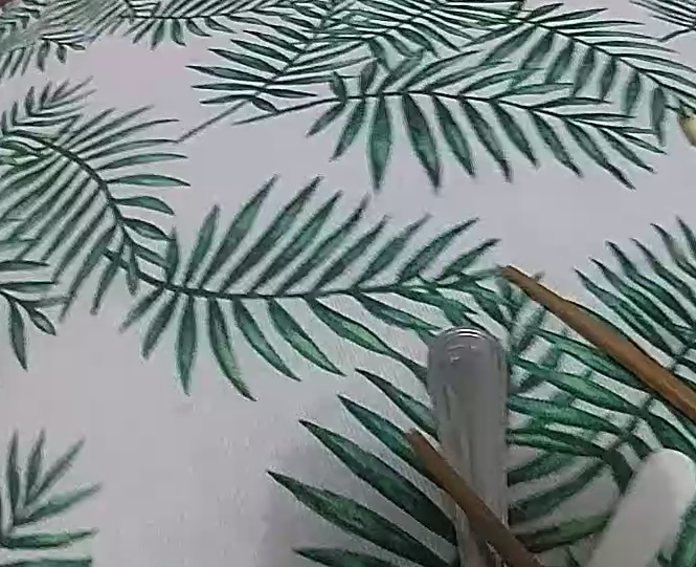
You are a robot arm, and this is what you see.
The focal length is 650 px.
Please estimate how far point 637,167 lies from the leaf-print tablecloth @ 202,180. around 15 cm
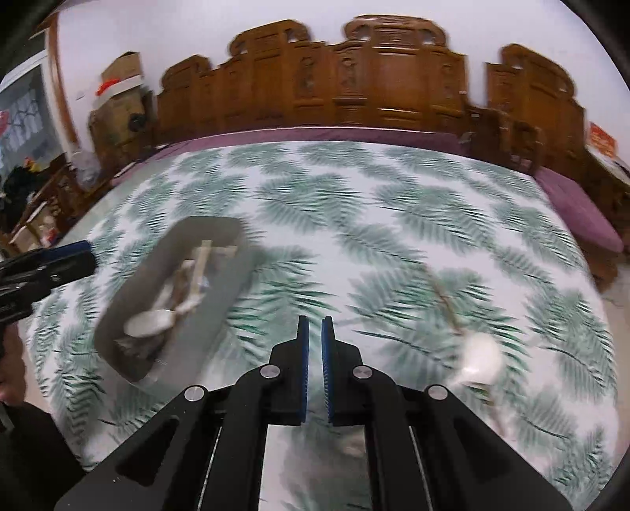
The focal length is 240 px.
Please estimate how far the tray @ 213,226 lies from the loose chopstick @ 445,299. around 29 cm
